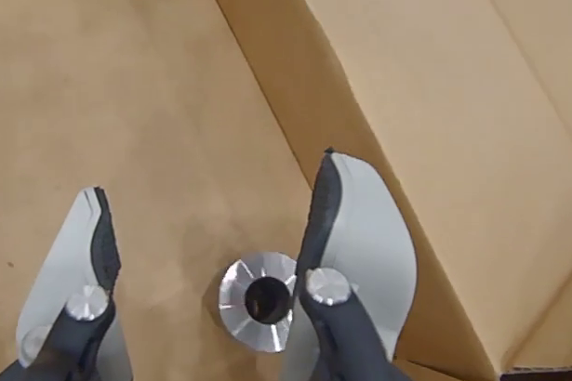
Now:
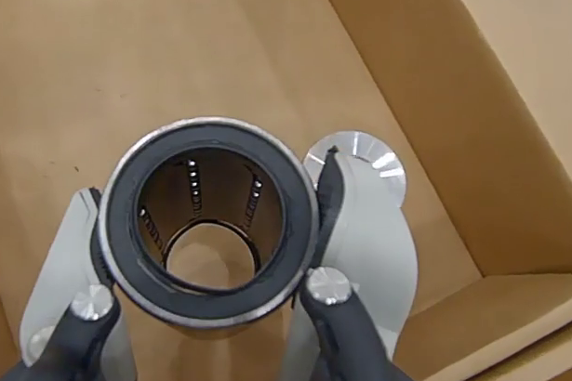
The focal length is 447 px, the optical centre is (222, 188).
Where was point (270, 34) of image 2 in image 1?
[202, 122]
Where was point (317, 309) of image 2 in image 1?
on the gripper
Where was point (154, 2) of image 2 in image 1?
[88, 88]
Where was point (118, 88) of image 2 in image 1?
[52, 180]
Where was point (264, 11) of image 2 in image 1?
[197, 98]
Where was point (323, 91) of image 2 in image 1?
[252, 180]
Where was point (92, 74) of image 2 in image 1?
[25, 166]
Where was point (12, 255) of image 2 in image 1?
out of view
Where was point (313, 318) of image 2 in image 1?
on the gripper
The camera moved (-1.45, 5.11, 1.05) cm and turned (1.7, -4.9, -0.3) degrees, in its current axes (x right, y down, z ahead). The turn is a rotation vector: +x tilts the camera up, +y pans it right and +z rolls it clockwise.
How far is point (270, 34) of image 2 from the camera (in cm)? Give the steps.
Match in image 1: (202, 122)
Lens distortion: small
Without the rotation = (202, 122) rotated by (-1.7, 4.9, 0.3) degrees = (241, 136)
Parallax in y = 136 - 34 = 102 px
Pixels from centre = 136 - 188 = -52 px
Depth = (focal length × move down - pixels from centre × move ahead) / parallax = (447 × 5.11 - (-52) × 1.05) / 102 = (2284.17 - (-54.6)) / 102 = 2338.77 / 102 = 22.9 cm
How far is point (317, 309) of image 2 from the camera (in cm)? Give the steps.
Match in image 1: it moves with the camera, so can't triangulate
Depth by eye ≈ 8.5 cm
